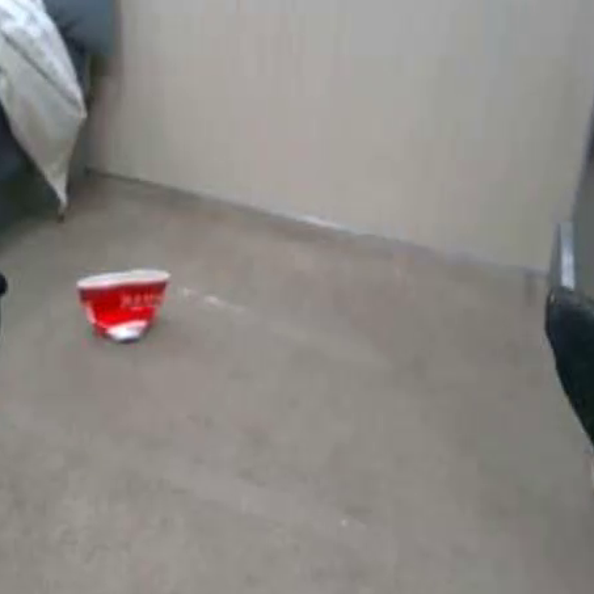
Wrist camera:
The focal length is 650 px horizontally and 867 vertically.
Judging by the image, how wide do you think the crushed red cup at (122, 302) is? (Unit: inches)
about 5.1 in
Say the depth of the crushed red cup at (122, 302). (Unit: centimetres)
about 112.9 cm
